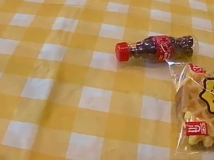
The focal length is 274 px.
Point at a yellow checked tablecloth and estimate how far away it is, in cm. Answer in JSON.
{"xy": [5, 68], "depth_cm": 28.8}
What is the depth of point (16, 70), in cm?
28.7
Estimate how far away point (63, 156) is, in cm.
23.8
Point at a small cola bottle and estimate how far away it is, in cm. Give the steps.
Position in the image: (155, 48)
Opposite edges: (154, 35), (154, 61)
Apparent span = 61 - 35 = 26 px
True span ≈ 2.9 cm
Depth = focal length * true span / apparent span = 274 * 2.9 / 26 = 30.6 cm
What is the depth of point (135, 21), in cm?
36.3
